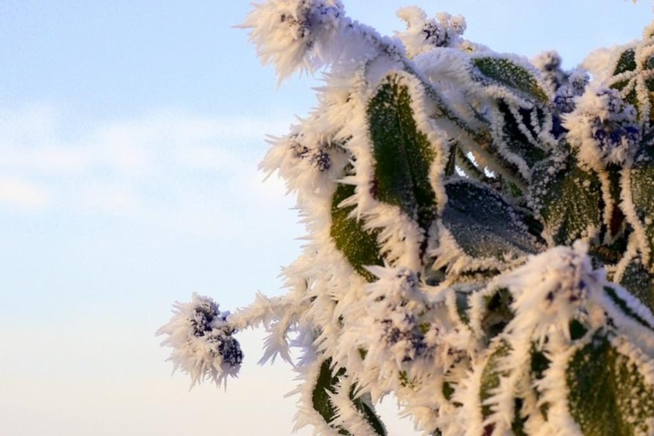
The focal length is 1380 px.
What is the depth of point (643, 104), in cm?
53.9
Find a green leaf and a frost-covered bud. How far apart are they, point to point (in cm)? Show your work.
Green leaf: pixel (400, 152), depth: about 49.0 cm
Frost-covered bud: pixel (552, 290), depth: about 40.5 cm
Offset in the image plane: about 6.0 cm
Depth offset = 49.0 - 40.5 = 8.5 cm
Distance = sqrt(offset in the image plane^2 + depth offset^2) = sqrt(6.0^2 + 8.5^2) = 10.4 cm
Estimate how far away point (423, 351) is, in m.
0.46
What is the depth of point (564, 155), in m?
0.52
